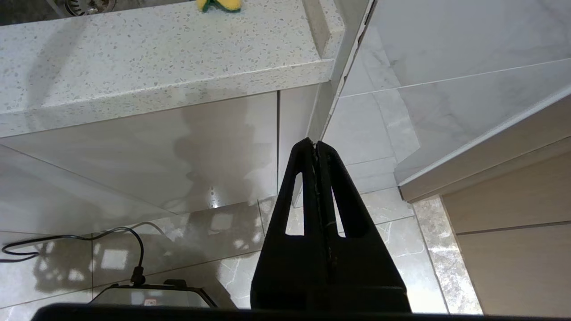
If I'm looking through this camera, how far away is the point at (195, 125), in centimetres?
36.4 cm.

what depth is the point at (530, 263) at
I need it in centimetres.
86.3 cm.

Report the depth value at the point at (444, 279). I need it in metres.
1.076 m.

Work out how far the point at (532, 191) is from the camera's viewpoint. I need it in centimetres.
76.4 cm.

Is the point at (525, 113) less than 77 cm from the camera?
Yes.

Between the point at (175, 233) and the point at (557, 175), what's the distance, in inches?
43.8 in.

